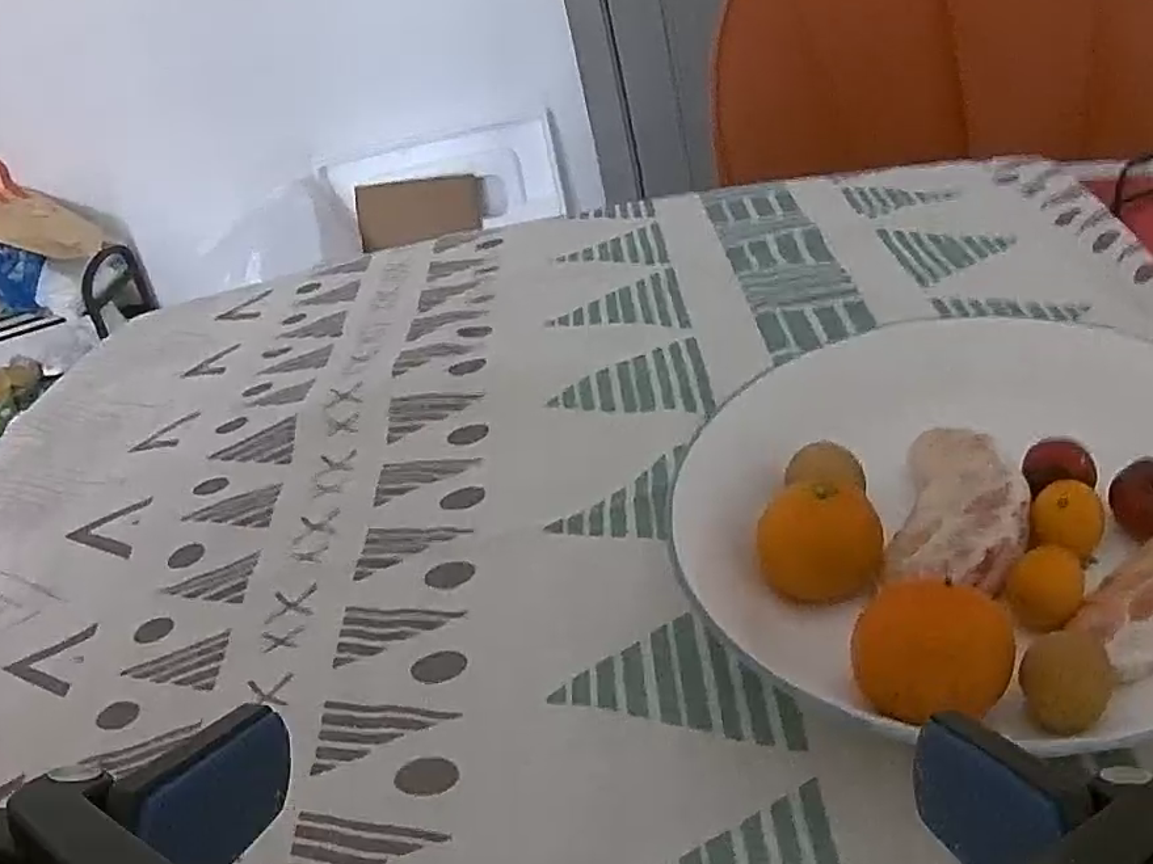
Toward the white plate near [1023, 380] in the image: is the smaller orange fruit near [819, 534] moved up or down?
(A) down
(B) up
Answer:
(B) up
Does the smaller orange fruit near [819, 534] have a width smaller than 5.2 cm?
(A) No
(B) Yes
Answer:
(B) Yes
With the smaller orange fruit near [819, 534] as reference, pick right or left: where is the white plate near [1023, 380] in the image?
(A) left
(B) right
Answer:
(B) right
